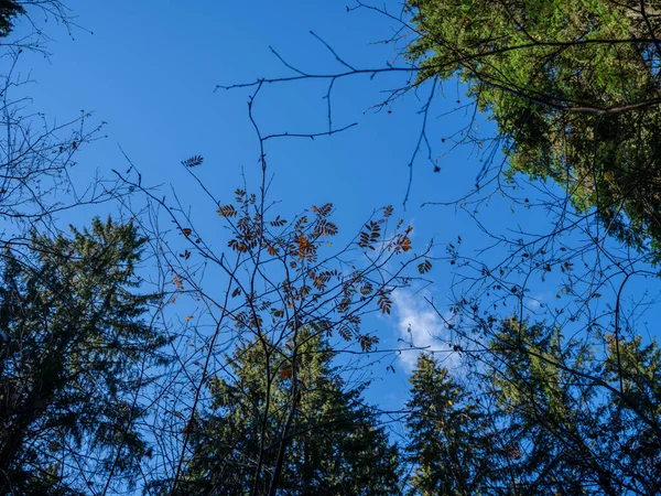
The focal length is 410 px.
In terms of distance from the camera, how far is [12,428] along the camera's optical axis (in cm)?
422

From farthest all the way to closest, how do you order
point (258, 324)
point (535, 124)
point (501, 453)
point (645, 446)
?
point (535, 124), point (501, 453), point (645, 446), point (258, 324)

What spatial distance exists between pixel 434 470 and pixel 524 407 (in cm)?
749

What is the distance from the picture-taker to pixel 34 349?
574 cm

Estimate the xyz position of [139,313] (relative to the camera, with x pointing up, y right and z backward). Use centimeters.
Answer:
(-201, -586, -1265)

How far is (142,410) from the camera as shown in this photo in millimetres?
3523

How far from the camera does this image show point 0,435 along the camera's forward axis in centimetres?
441

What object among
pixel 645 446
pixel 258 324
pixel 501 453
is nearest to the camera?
pixel 258 324

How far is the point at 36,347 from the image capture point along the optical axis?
4.78 meters

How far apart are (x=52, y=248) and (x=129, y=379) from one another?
5.96ft

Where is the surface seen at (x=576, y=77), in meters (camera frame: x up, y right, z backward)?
(1.82, 2.63, -4.41)

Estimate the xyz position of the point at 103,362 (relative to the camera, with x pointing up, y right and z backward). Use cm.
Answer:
(-167, -332, -602)

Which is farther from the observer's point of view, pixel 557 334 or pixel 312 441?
pixel 312 441

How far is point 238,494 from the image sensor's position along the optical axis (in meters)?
4.38

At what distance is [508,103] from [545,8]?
3.54 ft

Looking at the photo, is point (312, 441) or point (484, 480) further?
point (312, 441)

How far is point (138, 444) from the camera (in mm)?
4070

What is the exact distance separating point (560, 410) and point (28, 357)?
25.7 ft

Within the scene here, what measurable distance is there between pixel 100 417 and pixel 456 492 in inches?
320

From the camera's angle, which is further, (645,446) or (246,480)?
(246,480)

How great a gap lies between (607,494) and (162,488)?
3944 mm

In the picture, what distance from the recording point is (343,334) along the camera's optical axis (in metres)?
3.82

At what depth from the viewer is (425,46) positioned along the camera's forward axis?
482 centimetres
